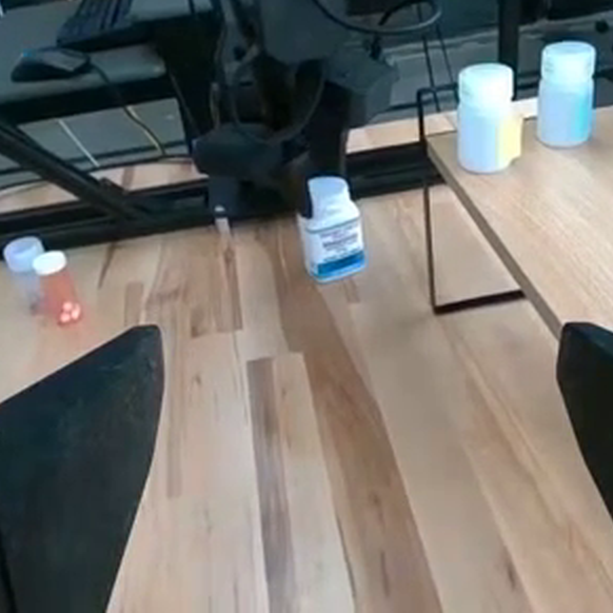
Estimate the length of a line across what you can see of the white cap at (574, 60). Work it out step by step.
True size ≈ 3.0 cm
Edge pixels: (542, 60), (595, 60)
Size in pixels = 595 − 542 = 53 px
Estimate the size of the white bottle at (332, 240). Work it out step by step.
True size ≈ 8.6 cm
Edge pixels: (322, 178), (338, 276)
Size in pixels = √((338 − 322)² + (276 − 178)²) = 99 px
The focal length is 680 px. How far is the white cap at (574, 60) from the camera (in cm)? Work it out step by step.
Distance from the camera = focal length × true size ÷ size in pixels = 680 × 3.0 ÷ 53 = 38.5 cm
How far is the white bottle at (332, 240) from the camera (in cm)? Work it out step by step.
Distance from the camera = focal length × true size ÷ size in pixels = 680 × 8.6 ÷ 99 = 59.1 cm
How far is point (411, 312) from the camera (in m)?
0.543
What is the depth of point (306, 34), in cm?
43.7
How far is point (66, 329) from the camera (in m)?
0.578
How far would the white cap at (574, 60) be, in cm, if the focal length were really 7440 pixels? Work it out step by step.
Distance from the camera = focal length × true size ÷ size in pixels = 7440 × 3.0 ÷ 53 = 421.1 cm
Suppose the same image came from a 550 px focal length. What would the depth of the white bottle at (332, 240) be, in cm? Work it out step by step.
Distance from the camera = focal length × true size ÷ size in pixels = 550 × 8.6 ÷ 99 = 47.8 cm
